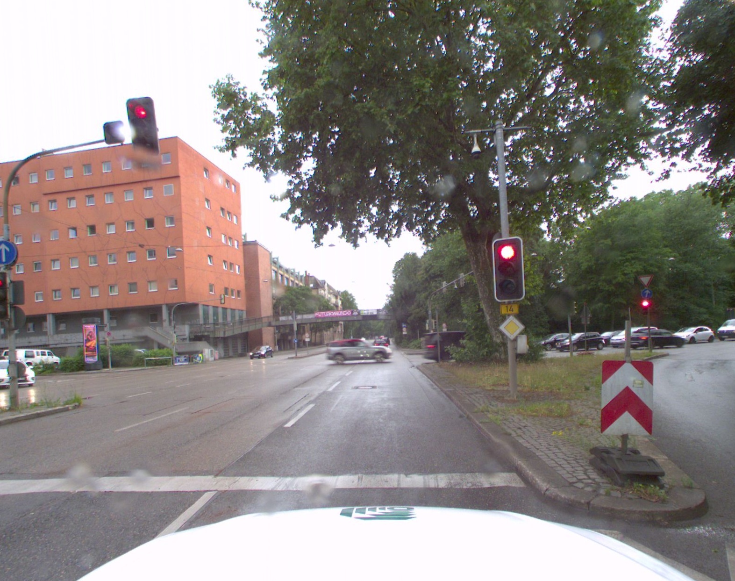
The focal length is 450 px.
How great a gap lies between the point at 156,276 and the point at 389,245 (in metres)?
40.2

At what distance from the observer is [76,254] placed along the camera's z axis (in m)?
59.8

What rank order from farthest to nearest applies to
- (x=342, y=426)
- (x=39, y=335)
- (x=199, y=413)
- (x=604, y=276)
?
1. (x=39, y=335)
2. (x=604, y=276)
3. (x=199, y=413)
4. (x=342, y=426)

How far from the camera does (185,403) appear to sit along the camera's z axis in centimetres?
1205

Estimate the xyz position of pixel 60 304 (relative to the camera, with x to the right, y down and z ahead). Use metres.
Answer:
(-40.08, 2.00, 59.55)

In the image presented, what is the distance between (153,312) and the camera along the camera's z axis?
6067 cm

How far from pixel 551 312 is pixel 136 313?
56632 mm

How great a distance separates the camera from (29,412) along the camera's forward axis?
1043 centimetres

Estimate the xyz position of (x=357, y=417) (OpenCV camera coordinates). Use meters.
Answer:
(-0.20, 2.47, 8.68)

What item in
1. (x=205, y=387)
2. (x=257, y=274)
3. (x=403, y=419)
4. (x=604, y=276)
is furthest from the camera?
(x=257, y=274)

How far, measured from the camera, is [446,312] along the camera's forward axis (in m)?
67.8

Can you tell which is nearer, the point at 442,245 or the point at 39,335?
the point at 442,245

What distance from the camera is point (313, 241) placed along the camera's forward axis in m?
18.9

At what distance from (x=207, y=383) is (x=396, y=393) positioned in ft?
30.8

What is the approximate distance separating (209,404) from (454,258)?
4923 cm

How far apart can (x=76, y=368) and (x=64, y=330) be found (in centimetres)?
2642

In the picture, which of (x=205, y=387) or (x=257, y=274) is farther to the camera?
(x=257, y=274)

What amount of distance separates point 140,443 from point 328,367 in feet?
64.8

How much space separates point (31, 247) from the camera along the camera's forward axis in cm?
6107

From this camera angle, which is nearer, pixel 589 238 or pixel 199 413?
pixel 199 413

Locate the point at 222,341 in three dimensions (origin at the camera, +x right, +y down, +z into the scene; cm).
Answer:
(-2091, 733, 6494)

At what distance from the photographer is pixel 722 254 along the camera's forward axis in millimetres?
56376

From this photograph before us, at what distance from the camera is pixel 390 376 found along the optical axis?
17717 mm
